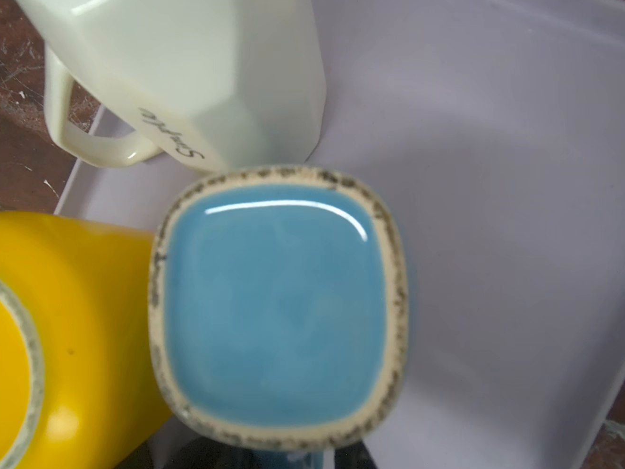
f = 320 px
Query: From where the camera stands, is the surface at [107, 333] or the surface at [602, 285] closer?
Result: the surface at [107, 333]
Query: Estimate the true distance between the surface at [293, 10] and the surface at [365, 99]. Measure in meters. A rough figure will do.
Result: ~0.08 m
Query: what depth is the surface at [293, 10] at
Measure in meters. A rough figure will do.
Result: ~0.09 m
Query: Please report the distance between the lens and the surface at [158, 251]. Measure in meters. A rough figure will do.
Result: ~0.06 m
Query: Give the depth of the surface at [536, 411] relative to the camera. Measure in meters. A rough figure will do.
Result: ~0.15 m
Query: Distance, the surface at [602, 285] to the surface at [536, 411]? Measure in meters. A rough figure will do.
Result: ~0.06 m
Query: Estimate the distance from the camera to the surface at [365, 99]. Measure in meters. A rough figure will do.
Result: ~0.17 m
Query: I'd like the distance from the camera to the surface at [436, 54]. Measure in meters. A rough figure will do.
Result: ~0.17 m
